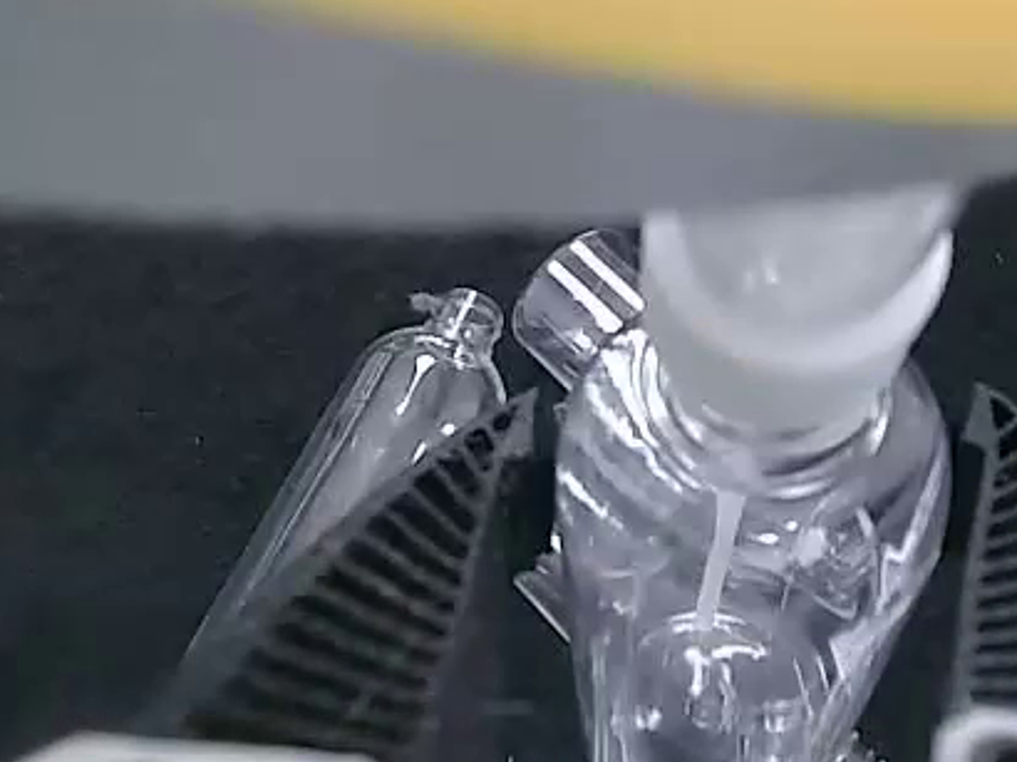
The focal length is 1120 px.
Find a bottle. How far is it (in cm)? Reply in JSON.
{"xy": [755, 472], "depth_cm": 10.5}
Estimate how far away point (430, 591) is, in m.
0.099
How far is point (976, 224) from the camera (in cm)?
35.2
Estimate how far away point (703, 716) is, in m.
0.124
